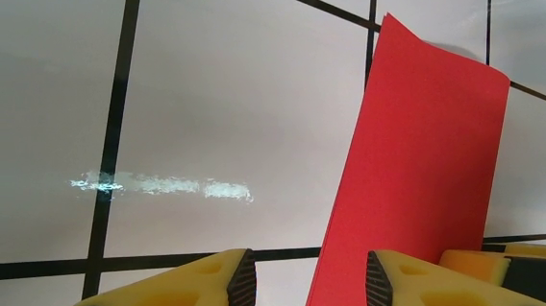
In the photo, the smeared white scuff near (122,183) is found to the left of the gripper.
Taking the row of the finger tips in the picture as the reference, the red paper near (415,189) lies above it.
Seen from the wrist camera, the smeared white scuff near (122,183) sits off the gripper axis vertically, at 0.009 m up.
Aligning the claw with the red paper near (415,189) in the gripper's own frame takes 0.052 m to the right and 0.037 m down.
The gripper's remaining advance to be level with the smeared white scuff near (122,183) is 0.023 m.
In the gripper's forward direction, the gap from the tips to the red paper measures 0.085 m.
